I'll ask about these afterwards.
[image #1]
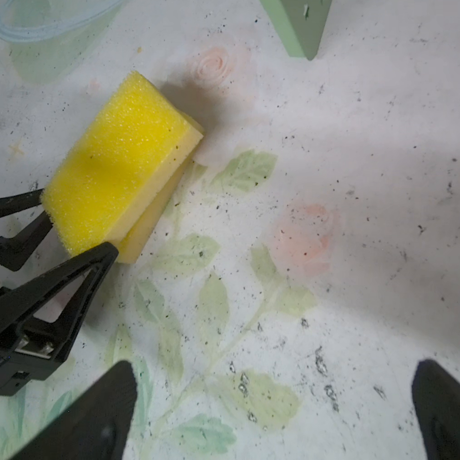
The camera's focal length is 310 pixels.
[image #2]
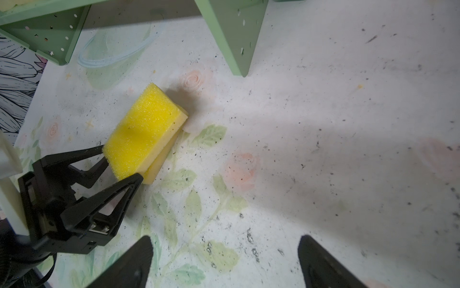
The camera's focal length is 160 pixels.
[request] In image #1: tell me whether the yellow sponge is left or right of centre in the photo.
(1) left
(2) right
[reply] 1
